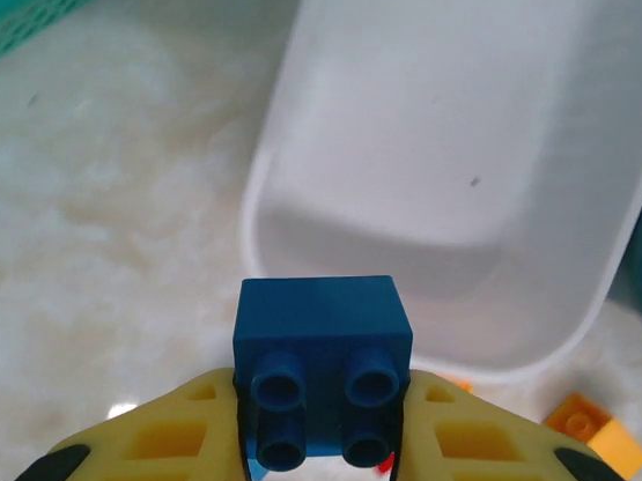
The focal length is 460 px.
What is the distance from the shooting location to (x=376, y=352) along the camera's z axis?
0.260 ft

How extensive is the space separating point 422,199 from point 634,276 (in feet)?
0.339

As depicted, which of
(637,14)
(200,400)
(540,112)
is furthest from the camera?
(540,112)

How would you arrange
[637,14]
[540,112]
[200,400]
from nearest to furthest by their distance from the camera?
1. [200,400]
2. [637,14]
3. [540,112]

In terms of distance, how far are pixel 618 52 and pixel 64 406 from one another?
0.329m

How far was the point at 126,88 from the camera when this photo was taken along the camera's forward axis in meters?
0.218

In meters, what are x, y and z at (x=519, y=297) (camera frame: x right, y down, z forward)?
(0.108, 0.031, 0.247)

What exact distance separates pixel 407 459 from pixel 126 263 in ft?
0.662

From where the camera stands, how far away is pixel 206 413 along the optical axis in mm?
73

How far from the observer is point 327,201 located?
0.787 ft

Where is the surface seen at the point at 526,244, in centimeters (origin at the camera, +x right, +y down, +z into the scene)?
(11.7, 0.2, 25.9)

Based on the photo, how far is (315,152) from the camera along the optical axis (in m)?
0.234

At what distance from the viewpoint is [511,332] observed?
0.746 feet

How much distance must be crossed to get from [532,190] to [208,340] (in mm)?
197

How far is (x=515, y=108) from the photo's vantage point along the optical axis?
24.6 cm

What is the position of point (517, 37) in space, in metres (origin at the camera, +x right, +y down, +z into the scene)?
(0.105, -0.108, 0.240)

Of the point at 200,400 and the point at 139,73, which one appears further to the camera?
the point at 139,73

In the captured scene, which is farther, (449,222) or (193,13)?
(449,222)

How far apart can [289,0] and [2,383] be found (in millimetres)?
243

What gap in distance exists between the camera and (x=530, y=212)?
0.259m

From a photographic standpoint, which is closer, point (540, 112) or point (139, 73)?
point (139, 73)

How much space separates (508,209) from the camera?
0.259 m

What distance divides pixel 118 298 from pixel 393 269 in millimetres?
146
